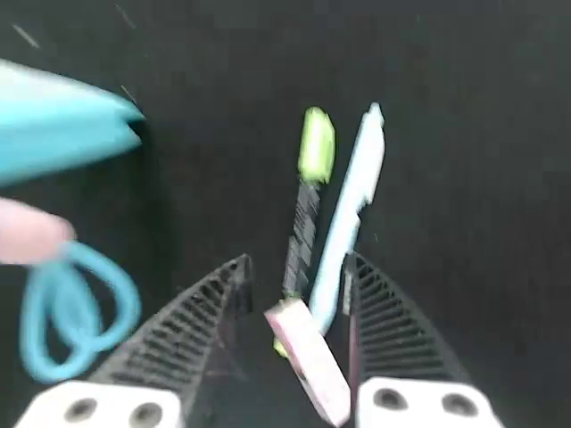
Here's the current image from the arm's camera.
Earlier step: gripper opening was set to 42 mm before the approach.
Does the green-capped black pen at x=307, y=200 sit beyond the 5 inches mark from the camera? (Y/N)
Answer: Y.
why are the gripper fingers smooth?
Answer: They're not, they're ribbed.
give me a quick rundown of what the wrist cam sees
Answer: Two pens, one black with a green end and one light blue, lie side by side on a dark surface, with a small pale pinkish block near the gripper fingers. On the left there's a blurry teal object, a pinkish blob and a looped light blue cord-like thing. The two ribbed gripper fingers come in from the bottom.
Distance of the light blue pen at x=353, y=209 from camera < 20 inches? (Y/N)
Answer: Y.
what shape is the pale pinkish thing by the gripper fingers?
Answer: It's an elongated rectangular block.
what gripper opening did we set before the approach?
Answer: The gripper opening was set to 42 mm.
